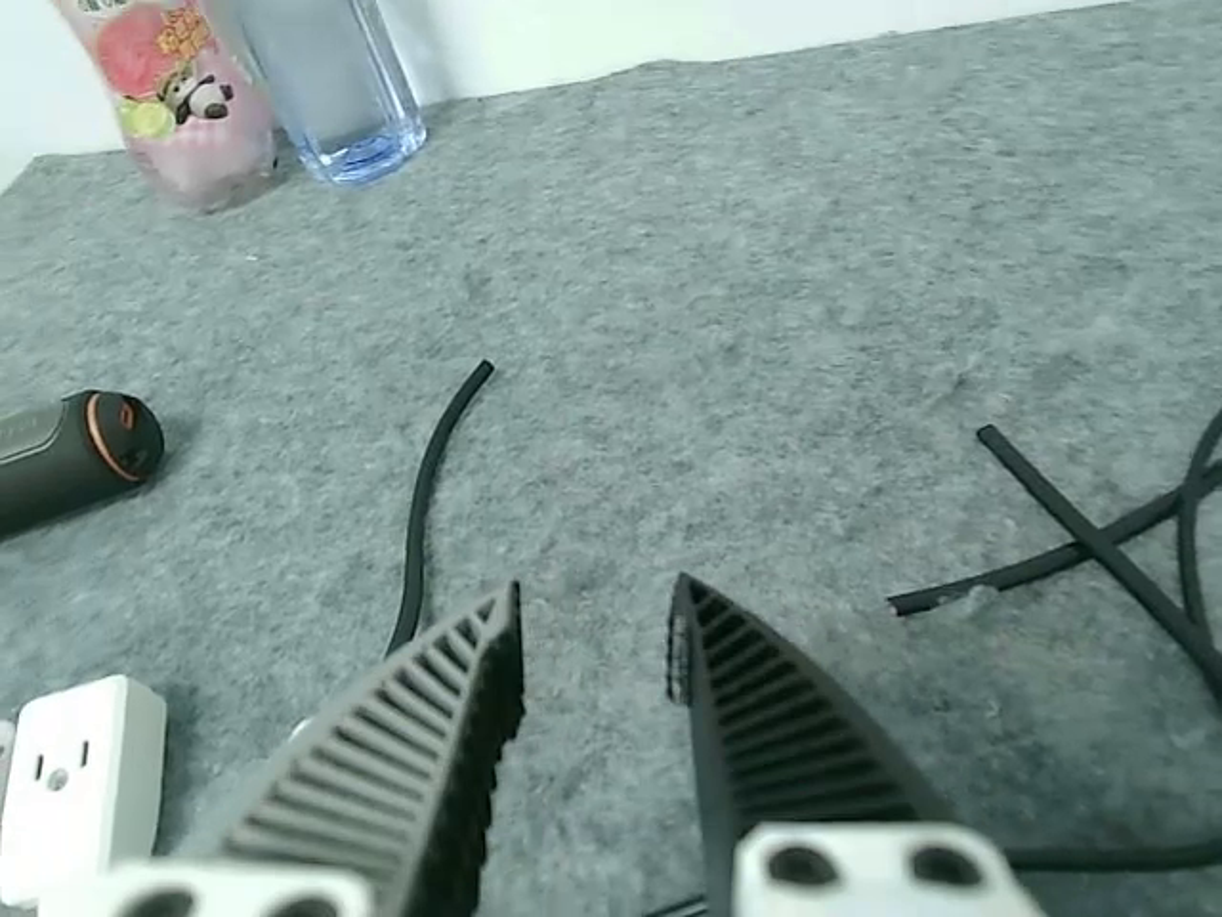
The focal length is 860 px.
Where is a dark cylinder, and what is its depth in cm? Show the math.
Pixel: (67, 461)
Edge pixels: (54, 403), (88, 506)
Apparent size = √((88 − 54)² + (506 − 403)²) = 108 px
Actual size ≈ 3.6 cm
Depth = focal length × actual size ÷ apparent size = 860 × 3.6 ÷ 108 = 28.7 cm
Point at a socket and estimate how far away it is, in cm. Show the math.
Pixel: (79, 784)
Edge pixels: (75, 875), (90, 683)
Apparent size = √((90 − 75)² + (875 − 683)²) = 193 px
Actual size ≈ 4.6 cm
Depth = focal length × actual size ÷ apparent size = 860 × 4.6 ÷ 193 = 20.5 cm
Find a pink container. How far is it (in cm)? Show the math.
Pixel: (182, 86)
Edge pixels: (115, 113), (244, 47)
Apparent size = √((244 − 115)² + (113 − 47)²) = 145 px
Actual size ≈ 6.4 cm
Depth = focal length × actual size ÷ apparent size = 860 × 6.4 ÷ 145 = 38.0 cm
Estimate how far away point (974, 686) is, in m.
0.194
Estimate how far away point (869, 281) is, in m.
0.288
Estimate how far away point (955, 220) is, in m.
0.299
